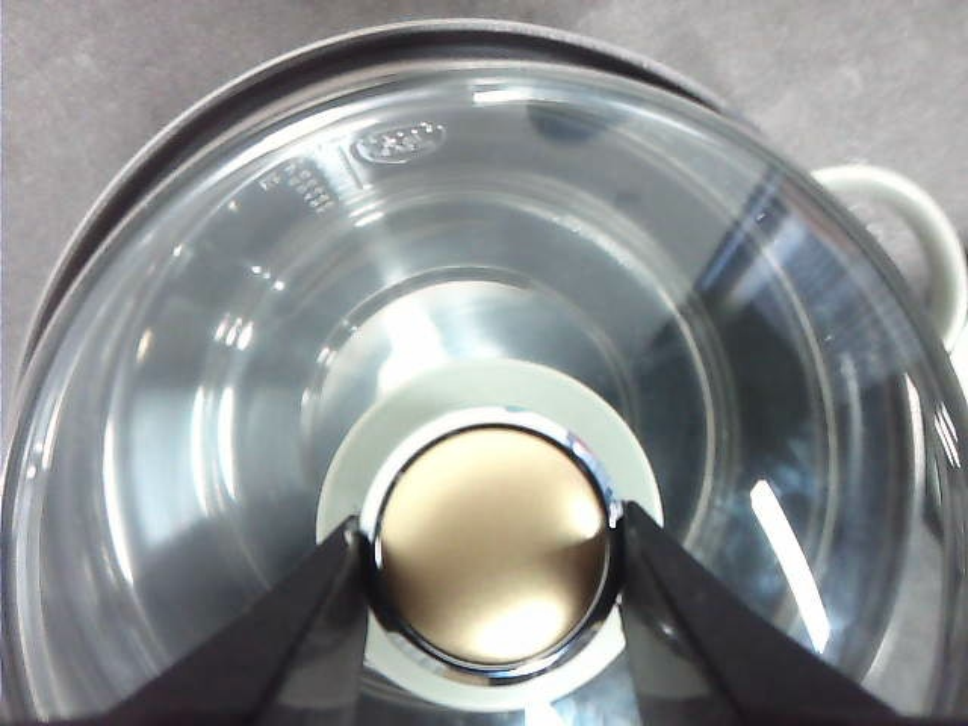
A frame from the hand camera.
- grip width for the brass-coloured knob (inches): 1.5
